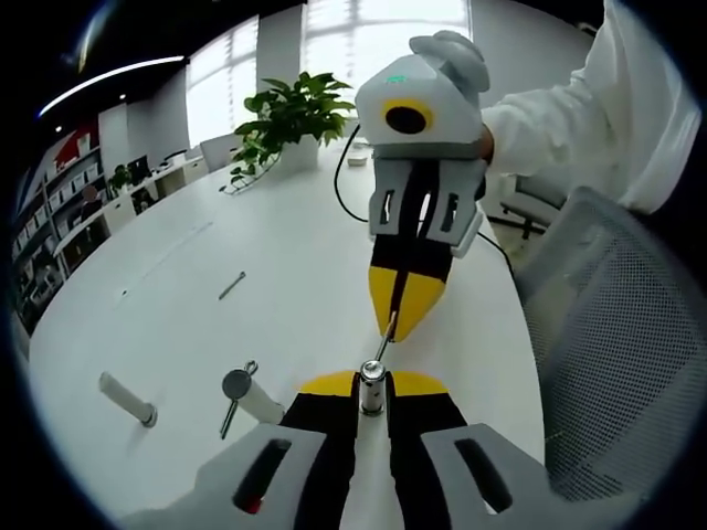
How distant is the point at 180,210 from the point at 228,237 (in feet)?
1.226

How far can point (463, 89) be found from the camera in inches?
3.62

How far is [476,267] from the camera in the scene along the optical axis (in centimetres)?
29.2

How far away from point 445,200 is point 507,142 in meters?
0.099

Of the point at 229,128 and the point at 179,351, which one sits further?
the point at 229,128

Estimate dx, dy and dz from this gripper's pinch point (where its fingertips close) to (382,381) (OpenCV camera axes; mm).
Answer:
(4, 4, 4)

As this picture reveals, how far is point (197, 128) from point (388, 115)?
4.181 meters

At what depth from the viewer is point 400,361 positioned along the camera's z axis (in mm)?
186

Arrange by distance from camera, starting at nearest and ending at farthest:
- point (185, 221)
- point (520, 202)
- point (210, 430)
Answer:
point (210, 430), point (185, 221), point (520, 202)

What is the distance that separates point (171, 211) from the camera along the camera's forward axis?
1.719ft

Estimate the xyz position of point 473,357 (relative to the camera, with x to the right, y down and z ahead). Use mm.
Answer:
(94, 79, 186)

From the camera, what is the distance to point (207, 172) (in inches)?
90.69

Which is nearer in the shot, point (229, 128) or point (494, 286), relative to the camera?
point (494, 286)

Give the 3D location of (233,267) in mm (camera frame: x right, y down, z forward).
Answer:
(-191, -3, 292)

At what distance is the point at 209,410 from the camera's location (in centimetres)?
13.5

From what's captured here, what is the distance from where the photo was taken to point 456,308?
235 mm

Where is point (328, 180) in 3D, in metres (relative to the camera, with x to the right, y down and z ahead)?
(-0.112, -0.249, 0.615)

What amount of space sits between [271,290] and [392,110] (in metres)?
0.227

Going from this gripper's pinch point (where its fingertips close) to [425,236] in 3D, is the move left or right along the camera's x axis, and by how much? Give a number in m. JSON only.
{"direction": "right", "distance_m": 0.032}

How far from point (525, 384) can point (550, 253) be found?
16.8cm

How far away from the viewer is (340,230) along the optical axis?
0.372 meters

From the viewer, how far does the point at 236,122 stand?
7.570 ft

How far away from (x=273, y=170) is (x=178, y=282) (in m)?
0.626

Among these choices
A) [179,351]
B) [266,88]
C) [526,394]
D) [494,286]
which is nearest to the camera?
[526,394]

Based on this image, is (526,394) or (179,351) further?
(179,351)

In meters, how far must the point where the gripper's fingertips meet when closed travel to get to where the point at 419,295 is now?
0.055

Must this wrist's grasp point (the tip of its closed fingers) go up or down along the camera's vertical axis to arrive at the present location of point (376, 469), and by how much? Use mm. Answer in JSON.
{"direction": "down", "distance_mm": 75}
